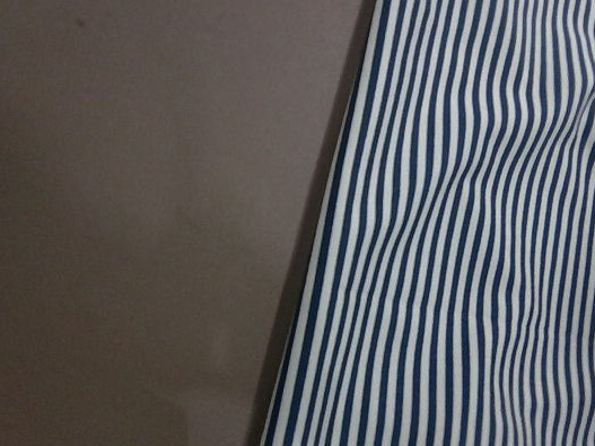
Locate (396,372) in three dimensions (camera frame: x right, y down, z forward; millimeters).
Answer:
(36, 54, 190)

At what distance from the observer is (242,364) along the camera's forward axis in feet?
0.57

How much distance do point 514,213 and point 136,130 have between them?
15.1 centimetres

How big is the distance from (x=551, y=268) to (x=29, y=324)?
198 millimetres

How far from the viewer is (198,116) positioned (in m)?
0.17

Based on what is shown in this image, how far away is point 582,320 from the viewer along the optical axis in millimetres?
227

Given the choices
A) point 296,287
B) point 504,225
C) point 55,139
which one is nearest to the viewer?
point 55,139

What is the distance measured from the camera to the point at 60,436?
0.499 ft

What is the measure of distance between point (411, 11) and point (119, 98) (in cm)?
11.6

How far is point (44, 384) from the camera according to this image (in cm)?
15.1

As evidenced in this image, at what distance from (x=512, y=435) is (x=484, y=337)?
4.2 cm

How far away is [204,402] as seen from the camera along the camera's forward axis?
168mm

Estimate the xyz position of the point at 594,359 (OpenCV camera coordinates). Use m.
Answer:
(0.127, 0.059, 0.226)

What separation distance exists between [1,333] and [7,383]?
0.56 inches

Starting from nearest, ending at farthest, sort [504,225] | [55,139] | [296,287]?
[55,139] → [296,287] → [504,225]

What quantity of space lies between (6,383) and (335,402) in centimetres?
10.3

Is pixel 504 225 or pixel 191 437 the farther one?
pixel 504 225

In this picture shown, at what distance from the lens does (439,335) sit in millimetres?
198

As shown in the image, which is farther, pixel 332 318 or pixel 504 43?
pixel 504 43

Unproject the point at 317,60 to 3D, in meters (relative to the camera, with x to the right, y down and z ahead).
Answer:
(0.007, -0.059, 0.190)

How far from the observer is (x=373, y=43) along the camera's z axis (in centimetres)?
19.8

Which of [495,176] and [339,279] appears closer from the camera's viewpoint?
[339,279]

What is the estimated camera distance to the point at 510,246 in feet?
0.70
